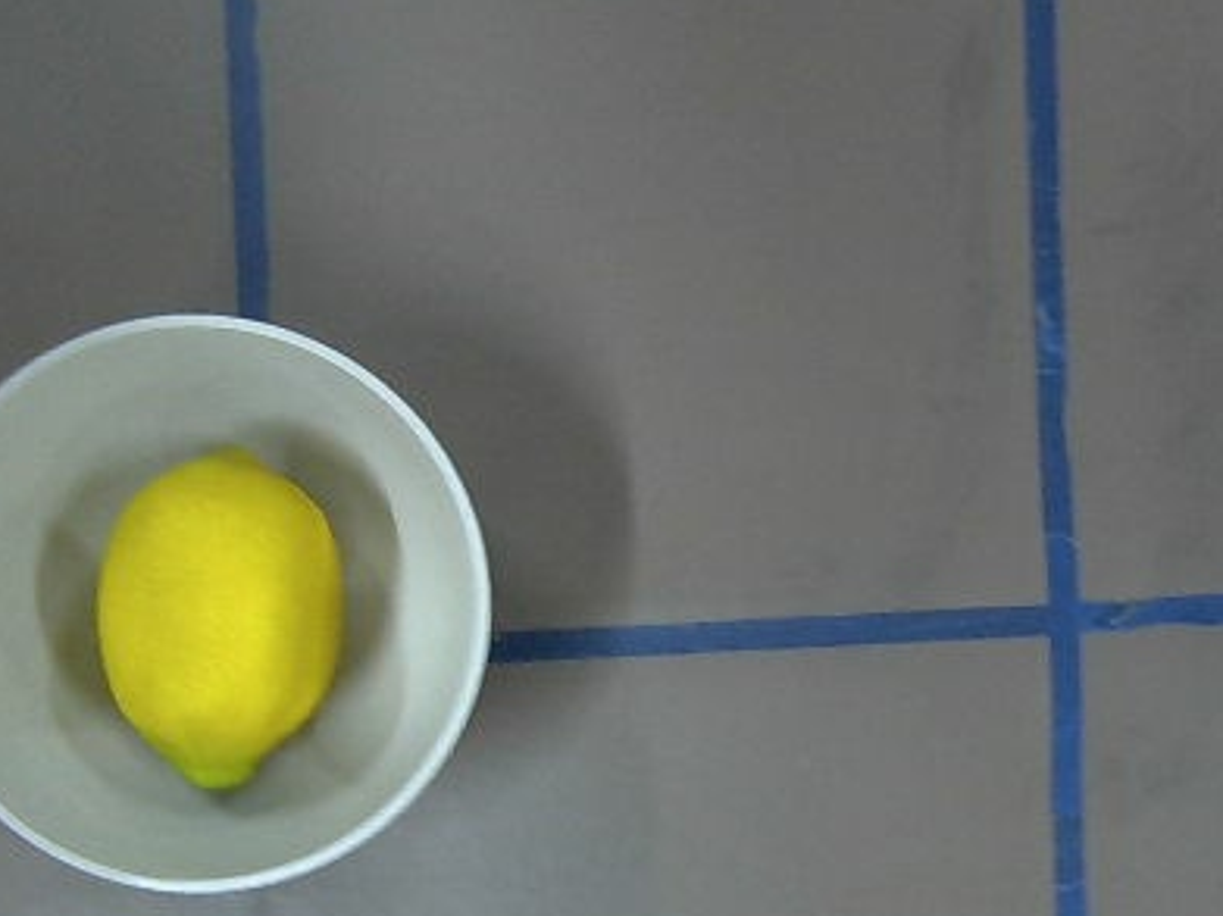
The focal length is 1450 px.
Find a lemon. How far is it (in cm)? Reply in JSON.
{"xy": [217, 583], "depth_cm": 38.6}
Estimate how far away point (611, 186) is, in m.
0.445
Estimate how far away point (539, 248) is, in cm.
44.5
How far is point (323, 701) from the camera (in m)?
0.446
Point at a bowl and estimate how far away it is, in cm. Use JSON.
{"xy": [29, 483], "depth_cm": 39.7}
